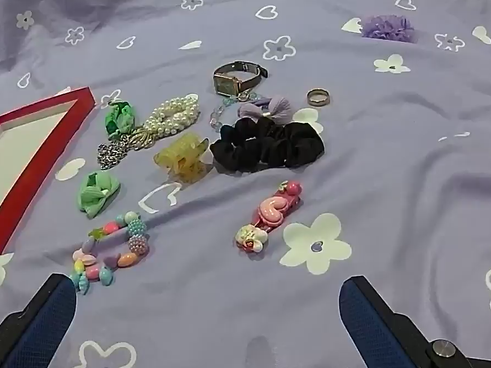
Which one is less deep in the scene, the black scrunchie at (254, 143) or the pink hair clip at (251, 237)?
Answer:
pink hair clip
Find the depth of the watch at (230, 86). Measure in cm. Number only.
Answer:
36.5
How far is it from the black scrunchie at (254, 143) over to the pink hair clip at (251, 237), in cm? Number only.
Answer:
8.9
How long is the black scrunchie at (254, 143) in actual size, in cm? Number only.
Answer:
9.3
